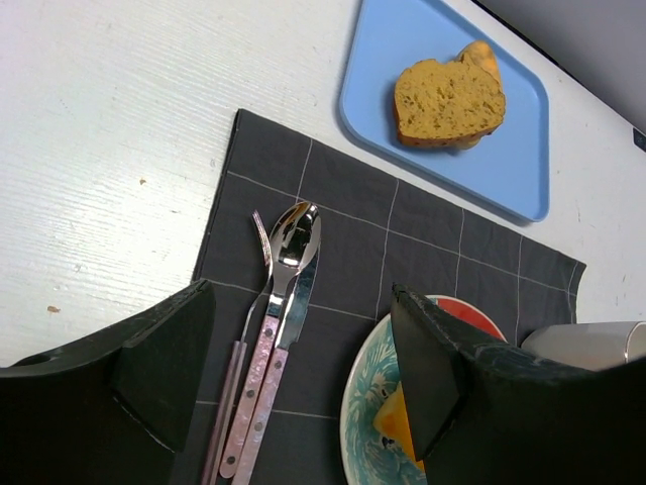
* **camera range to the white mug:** 0.38 meters
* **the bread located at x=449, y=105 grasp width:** 0.11 meters
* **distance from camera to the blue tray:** 0.44 meters
